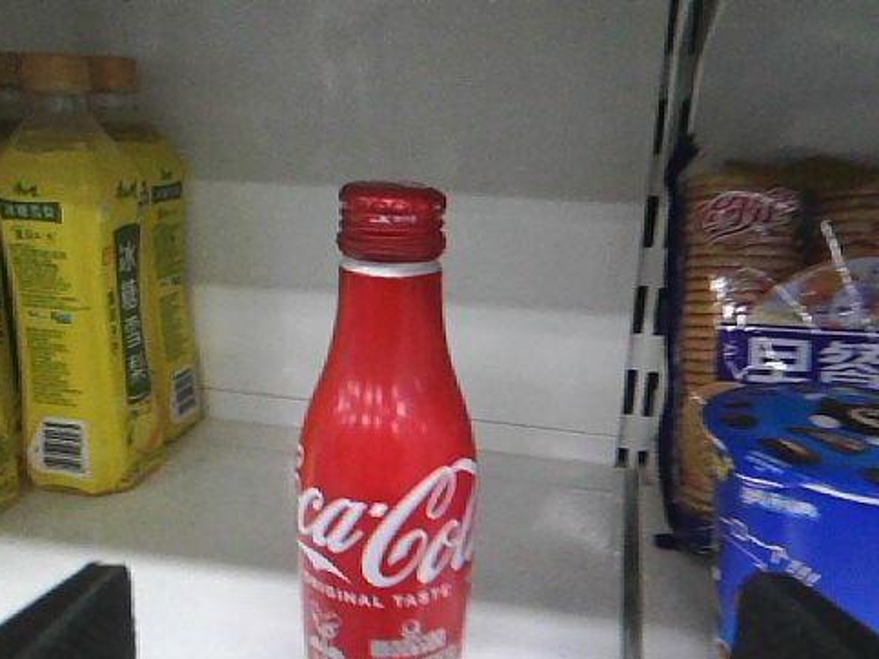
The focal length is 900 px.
would 60cm of forward travel leave the gripper short of the yellow label at 68,201
A. No
B. Yes
Answer: A
Determine the left-right offset of the yellow label at 68,201 from the fingertips.
A. right 16.7cm
B. left 16.7cm
Answer: B
Which vertical way does the arm shift, in its camera's picture, to aim straight at the yellow label at 68,201?
A. down
B. up
Answer: B
